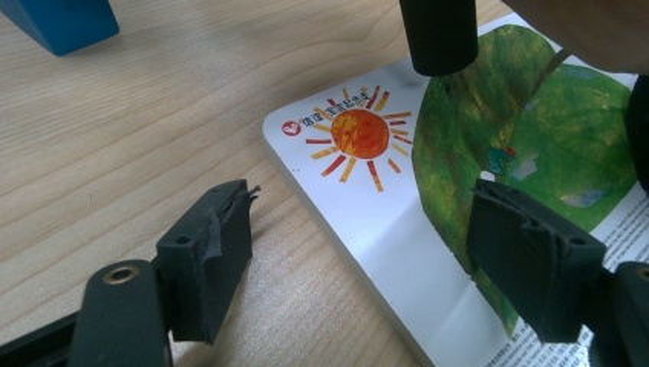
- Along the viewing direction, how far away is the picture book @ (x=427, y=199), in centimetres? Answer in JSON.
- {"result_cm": 11.4}
